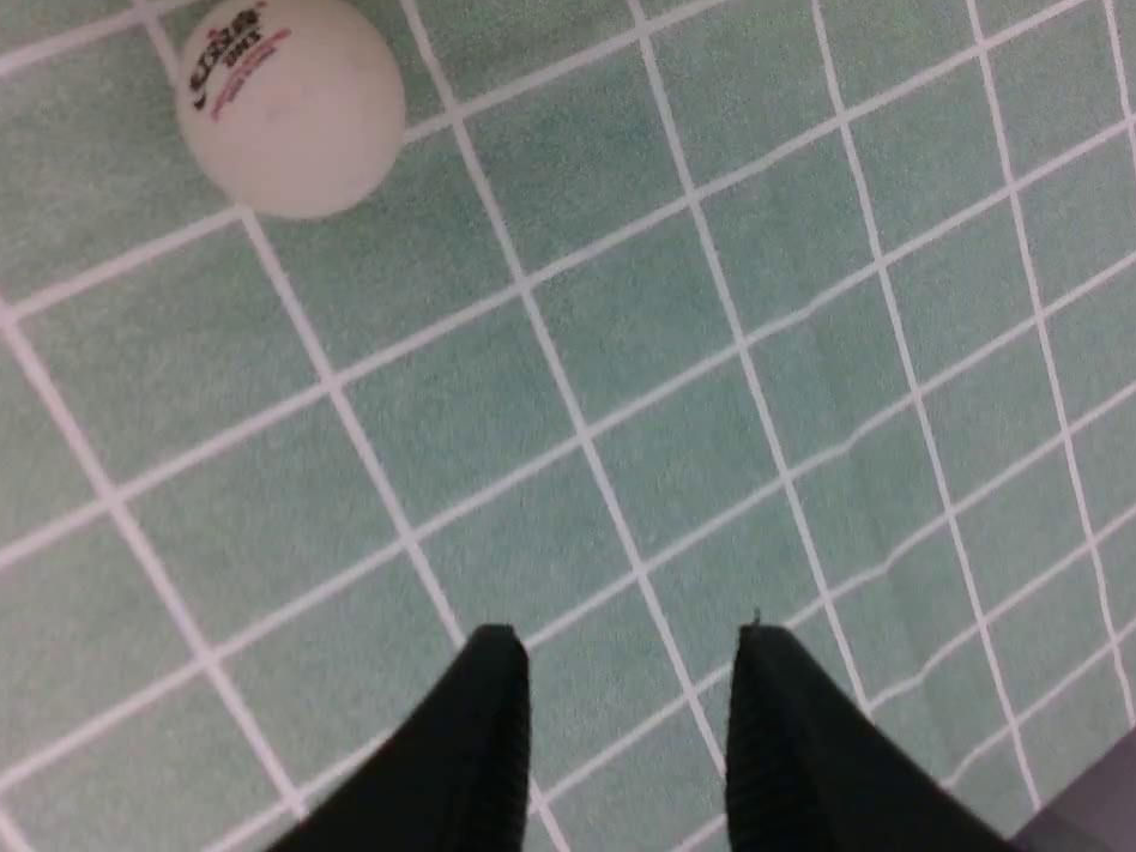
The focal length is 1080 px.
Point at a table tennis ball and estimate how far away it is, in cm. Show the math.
Position in the image: (289, 89)
Edge pixels: (176, 103), (404, 103)
Size in the image = 404 - 176 = 228 px
Real size ≈ 4.2 cm
Distance from the camera = focal length · real size / size in the image = 1080 · 4.2 / 228 = 19.9 cm
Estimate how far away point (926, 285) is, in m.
0.306
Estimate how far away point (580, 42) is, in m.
0.250
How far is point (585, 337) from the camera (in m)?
0.264
